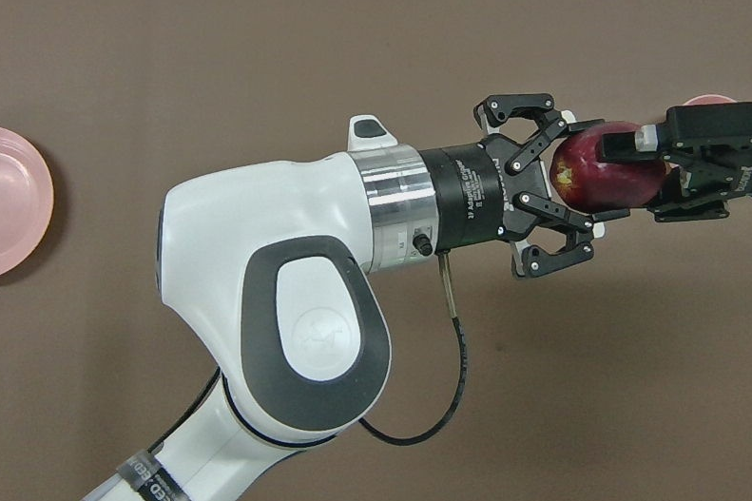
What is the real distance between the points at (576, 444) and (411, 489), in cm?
21.9
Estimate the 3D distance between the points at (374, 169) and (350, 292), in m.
0.090
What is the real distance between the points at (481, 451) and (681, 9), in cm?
65.9
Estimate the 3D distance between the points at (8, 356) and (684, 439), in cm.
87.1
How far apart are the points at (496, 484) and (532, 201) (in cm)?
50.6
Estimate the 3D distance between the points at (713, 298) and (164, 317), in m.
0.721
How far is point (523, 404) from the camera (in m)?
0.842
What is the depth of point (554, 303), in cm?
86.1
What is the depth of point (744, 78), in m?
0.900
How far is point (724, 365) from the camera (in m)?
0.851
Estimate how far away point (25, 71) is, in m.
0.890
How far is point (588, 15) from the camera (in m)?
0.920
